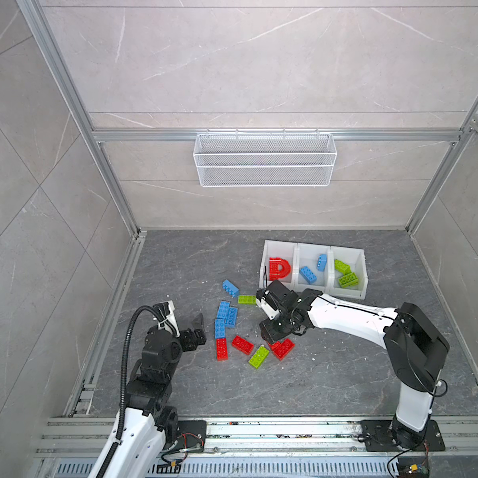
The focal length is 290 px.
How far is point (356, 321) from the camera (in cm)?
54.9
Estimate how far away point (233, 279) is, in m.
1.070
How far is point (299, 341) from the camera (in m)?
0.920
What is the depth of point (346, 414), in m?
0.789
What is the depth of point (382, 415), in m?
0.789
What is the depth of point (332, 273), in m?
0.997
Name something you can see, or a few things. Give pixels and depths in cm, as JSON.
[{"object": "blue lego brick", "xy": [220, 322], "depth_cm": 93.9}, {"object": "black corrugated cable hose", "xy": [148, 308], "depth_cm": 62.3}, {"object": "red lego brick upright", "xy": [222, 345], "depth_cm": 89.4}, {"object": "blue lego brick", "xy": [232, 289], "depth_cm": 101.1}, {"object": "red lego brick small", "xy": [244, 345], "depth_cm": 89.1}]
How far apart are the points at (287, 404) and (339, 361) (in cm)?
20.3
